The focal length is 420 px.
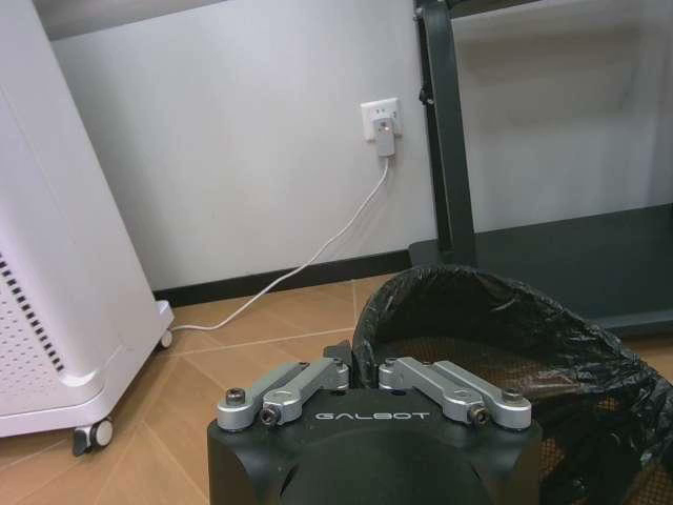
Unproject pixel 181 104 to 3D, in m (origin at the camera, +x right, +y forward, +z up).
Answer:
(-0.359, 0.939, 0.353)

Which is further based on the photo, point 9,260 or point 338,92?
point 338,92

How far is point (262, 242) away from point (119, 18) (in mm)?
577

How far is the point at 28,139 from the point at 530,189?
1018 mm

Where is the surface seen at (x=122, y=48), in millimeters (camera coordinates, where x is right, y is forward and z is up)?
(-470, 891, 457)

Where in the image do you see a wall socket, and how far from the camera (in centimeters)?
(381,118), 92.2 centimeters

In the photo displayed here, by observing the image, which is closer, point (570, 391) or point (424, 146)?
point (570, 391)

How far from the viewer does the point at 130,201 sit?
1.035 metres

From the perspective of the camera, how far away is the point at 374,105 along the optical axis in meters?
0.929

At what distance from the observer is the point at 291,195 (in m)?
1.024

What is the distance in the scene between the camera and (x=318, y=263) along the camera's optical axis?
1100 mm

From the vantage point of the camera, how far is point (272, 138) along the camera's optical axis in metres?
0.968

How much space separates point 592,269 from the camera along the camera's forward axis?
30.52 inches

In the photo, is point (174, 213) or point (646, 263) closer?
point (646, 263)

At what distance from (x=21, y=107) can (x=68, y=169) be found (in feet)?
0.371

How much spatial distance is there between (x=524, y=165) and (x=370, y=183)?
370 mm

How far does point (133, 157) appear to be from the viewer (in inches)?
38.90

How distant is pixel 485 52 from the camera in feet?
2.916
